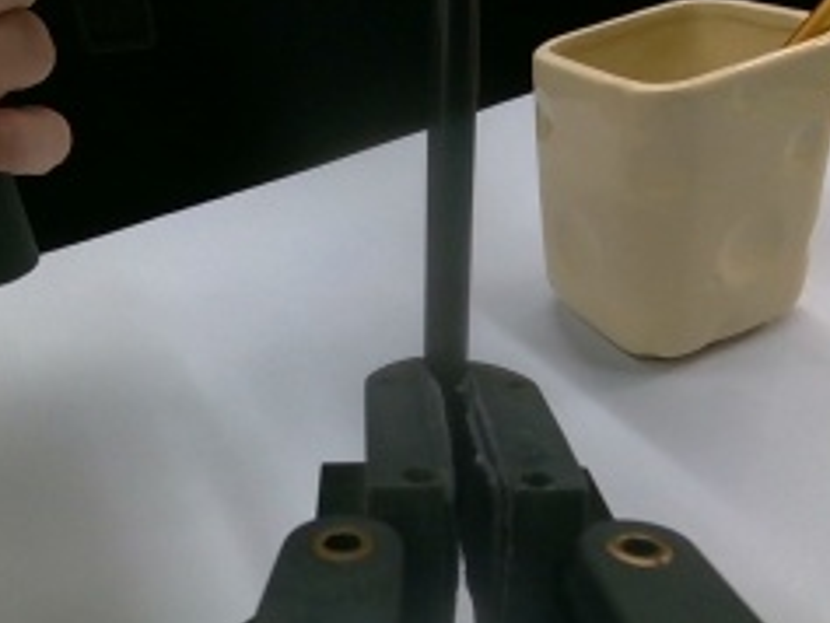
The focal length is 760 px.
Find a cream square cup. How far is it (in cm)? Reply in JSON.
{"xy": [684, 110], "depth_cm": 23.1}
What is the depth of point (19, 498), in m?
0.306
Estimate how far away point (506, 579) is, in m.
0.076
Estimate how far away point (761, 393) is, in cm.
27.2
